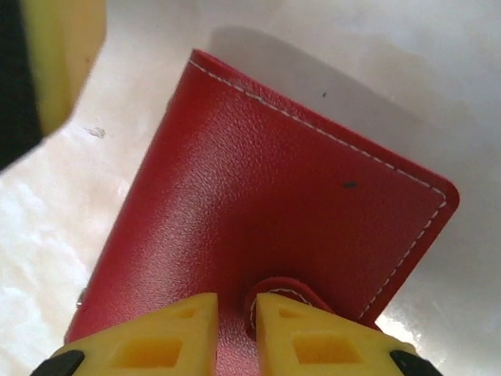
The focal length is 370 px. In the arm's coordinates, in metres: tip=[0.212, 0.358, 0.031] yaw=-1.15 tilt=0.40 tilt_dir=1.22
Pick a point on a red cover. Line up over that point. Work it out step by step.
Red cover: at (255, 192)
Spot straight below the gripper: (249, 290)
Error right in the image ≈ 0.001 m
Error up in the image ≈ 0.028 m
Image right, in the arm's axes = (cos(yaw), sin(yaw)) = (cos(-1.15), sin(-1.15)) = (0.408, -0.913)
Image up, in the arm's axes = (-sin(yaw), cos(yaw)) = (0.913, 0.408)
Move = error right × image right + error up × image up = 0.001 × (0.408, -0.913) + 0.028 × (0.913, 0.408) = (0.026, 0.011) m
Target = tip + move = (0.212, 0.358) + (0.026, 0.011) = (0.238, 0.369) m
Distance to move = √(0.026² + 0.011²) = 0.028 m
Lined up before the move (within 0.02 m)? 0.028 ≥ 0.02, so no
